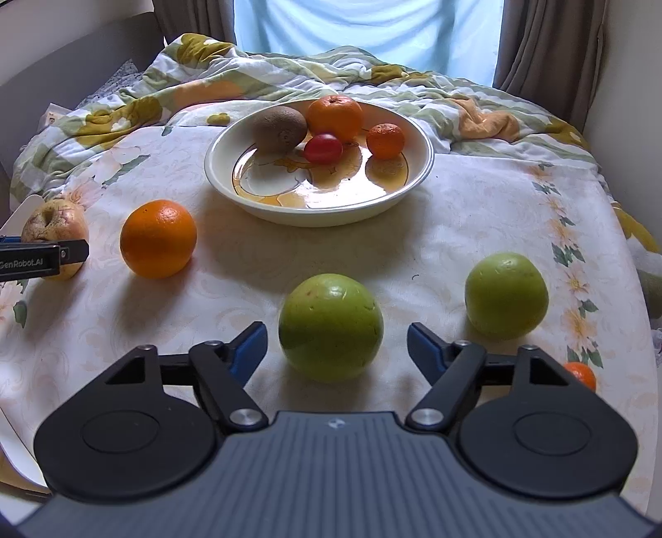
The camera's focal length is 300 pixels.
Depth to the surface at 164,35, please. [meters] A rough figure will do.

1.15 meters

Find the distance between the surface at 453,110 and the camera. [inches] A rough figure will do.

26 inches

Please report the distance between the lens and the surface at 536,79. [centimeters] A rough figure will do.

92 centimeters

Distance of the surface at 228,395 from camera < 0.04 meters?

no

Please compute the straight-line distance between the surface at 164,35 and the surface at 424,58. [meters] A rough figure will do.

1.35 meters

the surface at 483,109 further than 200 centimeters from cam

no

